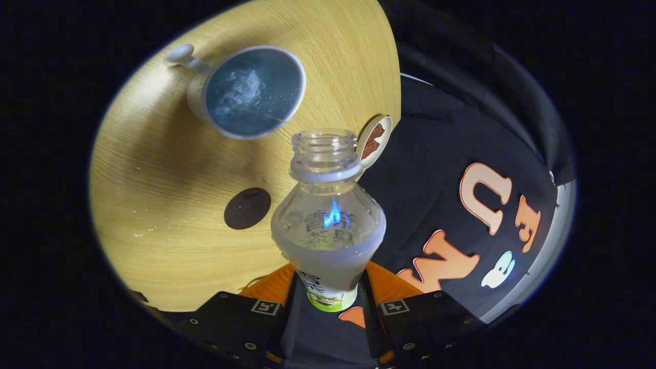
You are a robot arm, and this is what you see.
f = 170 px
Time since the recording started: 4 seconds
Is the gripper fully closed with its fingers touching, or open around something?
The gripper is open around a bottle held between its fingers.
Estimate the distance that separates the small round dark brown coaster @ 248,208 and the spot @ 328,265. Report lengths in centimeters.
roughly 25.6 cm
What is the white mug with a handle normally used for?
Holding drinks
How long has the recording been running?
The recording has been running for 4 seconds.
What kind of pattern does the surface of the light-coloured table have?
Wood grain
